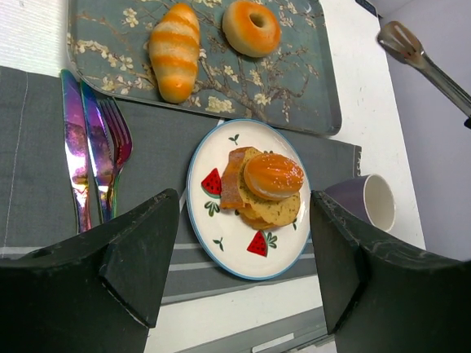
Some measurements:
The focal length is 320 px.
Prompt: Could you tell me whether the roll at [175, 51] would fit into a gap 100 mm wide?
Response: yes

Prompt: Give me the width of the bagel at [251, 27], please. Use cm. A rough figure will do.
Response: Somewhere near 10 cm.

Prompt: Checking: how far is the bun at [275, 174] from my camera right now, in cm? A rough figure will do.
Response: Estimated at 37 cm.

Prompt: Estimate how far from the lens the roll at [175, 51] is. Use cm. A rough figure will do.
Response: Around 36 cm.

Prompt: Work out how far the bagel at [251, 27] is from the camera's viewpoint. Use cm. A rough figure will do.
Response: Estimated at 44 cm.

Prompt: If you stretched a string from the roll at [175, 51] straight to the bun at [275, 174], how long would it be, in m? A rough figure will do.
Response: Estimated: 0.18 m.

